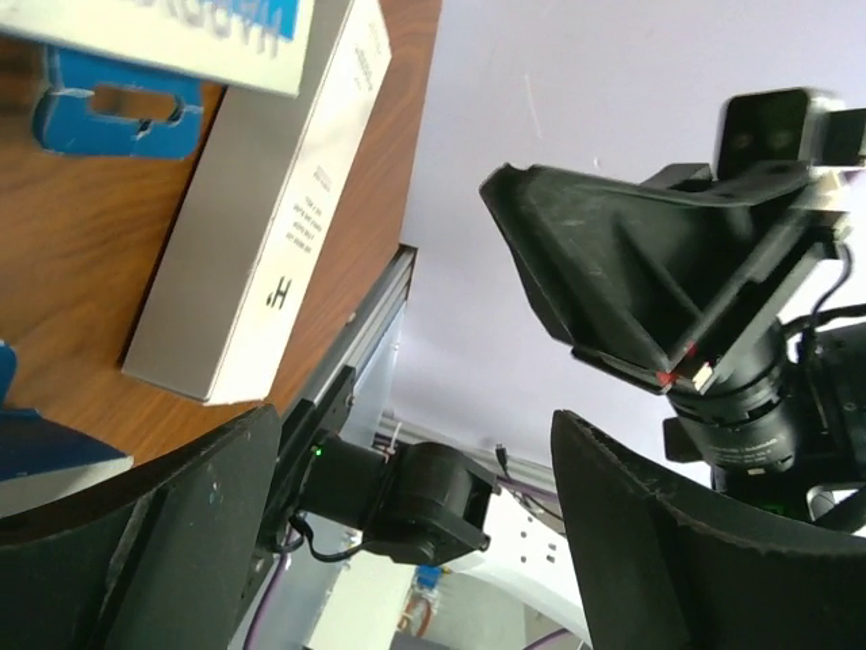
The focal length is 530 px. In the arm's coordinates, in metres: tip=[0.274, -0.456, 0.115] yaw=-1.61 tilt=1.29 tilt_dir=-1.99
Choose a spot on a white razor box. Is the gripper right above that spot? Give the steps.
White razor box: pixel (272, 203)
Going straight down, the gripper lands at: (88, 313)
Error right in the picture ≈ 0.056 m
Error up in the picture ≈ -0.006 m, after correcting for the viewing angle (in raw pixels, the point is above the landing spot)
Picture right, in the arm's axes = (cos(yaw), sin(yaw)) = (cos(-1.61), sin(-1.61)) = (-0.039, -0.999)
Picture up, in the arm's axes = (-sin(yaw), cos(yaw)) = (0.999, -0.039)
Move = error right · picture right + error up · picture up = 0.056 · (-0.039, -0.999) + (-0.006) · (0.999, -0.039) = (-0.008, -0.056) m
Goal = tip + move = (0.274, -0.456) + (-0.008, -0.056) = (0.266, -0.512) m
Length of the move = √((-0.008)² + (-0.056)²) = 0.057 m
Lined up (within 0.02 m)? 0.057 ≥ 0.02, so no
